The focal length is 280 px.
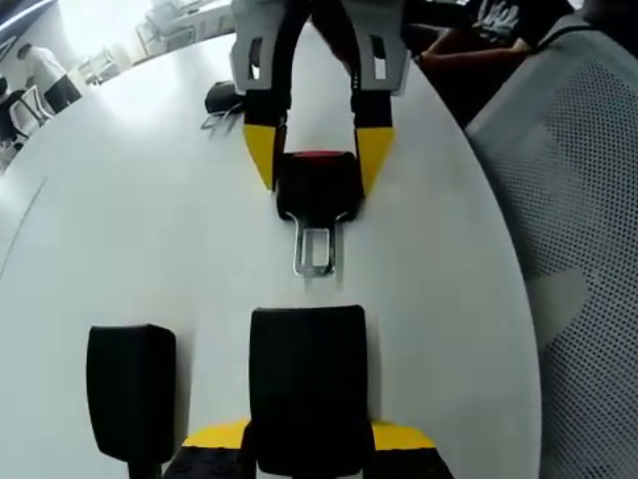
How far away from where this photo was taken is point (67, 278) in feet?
0.514

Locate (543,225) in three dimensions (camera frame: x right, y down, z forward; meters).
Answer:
(0.166, -0.019, 0.158)

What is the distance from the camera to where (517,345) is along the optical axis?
121mm

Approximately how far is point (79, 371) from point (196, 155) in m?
0.188

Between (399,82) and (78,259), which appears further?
(78,259)

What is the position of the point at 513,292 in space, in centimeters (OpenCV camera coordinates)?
(11.9, 2.6, 13.8)

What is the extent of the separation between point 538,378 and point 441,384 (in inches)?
2.67

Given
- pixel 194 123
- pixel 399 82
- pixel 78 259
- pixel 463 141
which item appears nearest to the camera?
pixel 399 82

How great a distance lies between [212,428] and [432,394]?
0.330 ft

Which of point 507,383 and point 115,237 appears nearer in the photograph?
point 507,383

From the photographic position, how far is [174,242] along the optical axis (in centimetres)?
16.5

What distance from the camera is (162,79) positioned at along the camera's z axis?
13.58 inches

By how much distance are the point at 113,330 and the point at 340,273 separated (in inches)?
4.82

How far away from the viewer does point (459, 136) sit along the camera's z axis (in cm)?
21.6

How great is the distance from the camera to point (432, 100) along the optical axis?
0.250 m

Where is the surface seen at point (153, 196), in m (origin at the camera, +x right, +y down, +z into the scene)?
(-0.128, -0.039, 0.191)

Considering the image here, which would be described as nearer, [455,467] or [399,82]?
[455,467]

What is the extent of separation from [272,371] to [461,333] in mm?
98

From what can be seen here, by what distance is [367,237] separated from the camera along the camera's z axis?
16.0cm

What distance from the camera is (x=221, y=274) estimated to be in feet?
0.494

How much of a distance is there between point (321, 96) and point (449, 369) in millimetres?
251

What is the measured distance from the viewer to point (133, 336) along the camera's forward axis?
0.103 m

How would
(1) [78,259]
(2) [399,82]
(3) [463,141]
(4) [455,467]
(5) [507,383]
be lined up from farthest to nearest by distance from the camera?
(3) [463,141], (1) [78,259], (2) [399,82], (5) [507,383], (4) [455,467]
